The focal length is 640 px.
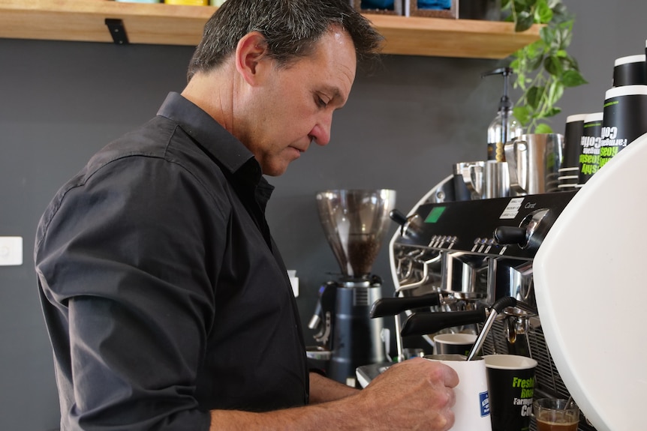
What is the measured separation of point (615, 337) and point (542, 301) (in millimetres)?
91

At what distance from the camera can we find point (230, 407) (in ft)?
2.51

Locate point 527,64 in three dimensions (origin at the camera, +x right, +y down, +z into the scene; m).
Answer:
(0.60, -0.45, 1.89)

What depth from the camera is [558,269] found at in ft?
2.09

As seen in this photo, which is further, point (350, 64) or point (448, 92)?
point (448, 92)

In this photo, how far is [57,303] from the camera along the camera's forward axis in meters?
0.67

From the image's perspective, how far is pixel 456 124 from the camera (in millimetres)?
1979

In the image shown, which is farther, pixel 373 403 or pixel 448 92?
pixel 448 92

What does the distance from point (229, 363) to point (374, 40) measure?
57cm

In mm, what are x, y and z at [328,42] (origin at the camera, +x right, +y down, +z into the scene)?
(7, -254, 936)

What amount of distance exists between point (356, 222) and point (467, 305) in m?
0.76

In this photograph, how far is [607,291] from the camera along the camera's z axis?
653mm

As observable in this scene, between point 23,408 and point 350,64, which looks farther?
point 23,408

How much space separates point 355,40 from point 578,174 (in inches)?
15.9

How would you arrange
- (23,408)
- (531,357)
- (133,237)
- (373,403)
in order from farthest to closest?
(23,408)
(531,357)
(373,403)
(133,237)

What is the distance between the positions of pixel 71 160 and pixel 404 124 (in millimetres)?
974

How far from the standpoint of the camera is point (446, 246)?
1.08m

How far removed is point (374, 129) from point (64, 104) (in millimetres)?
894

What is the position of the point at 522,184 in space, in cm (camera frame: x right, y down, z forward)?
(36, -6, 115)

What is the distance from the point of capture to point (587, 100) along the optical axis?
6.66 ft

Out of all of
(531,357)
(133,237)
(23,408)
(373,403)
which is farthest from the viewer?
(23,408)

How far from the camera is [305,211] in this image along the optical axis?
1.90 meters

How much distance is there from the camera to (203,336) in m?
0.68
